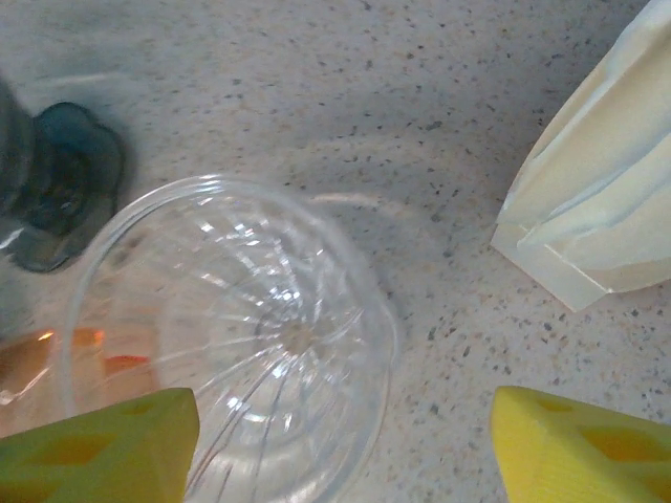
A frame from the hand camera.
**Question:** Which one is more distant from the lens: the folded coffee filter at (598,199) or the spot at pixel (571,304)?
**Answer:** the spot at pixel (571,304)

**Question:** Estimate the camera's range to the spot at pixel (369,407). (in centimetres) Roughly is fine.
**Answer:** 18 cm

**Question:** What is the depth value of the spot at pixel (192,112) (centimetres)? Roughly is fine.
**Answer:** 23 cm

**Question:** Is the spot at pixel (46,253) more distant from the camera than 46 cm?
**Answer:** no

**Question:** Tell me how far into the scene the spot at pixel (454,264) sits, measured from the camera. (in centimetres) Roughly is fine.
**Answer:** 18 cm

**Question:** Work out how far the spot at pixel (490,208) is from the camera's viewpoint. (in centimetres) Roughly is fine.
**Answer:** 18 cm

**Question:** Camera-to-spot at pixel (348,410) range (centimetres)? Roughly is fine.
**Answer:** 19 cm

**Question:** Judging from the image, how far is the spot at pixel (348,410) from the folded coffee filter at (598,199) (centimetres)? Roughly is fine.
**Answer:** 13 cm

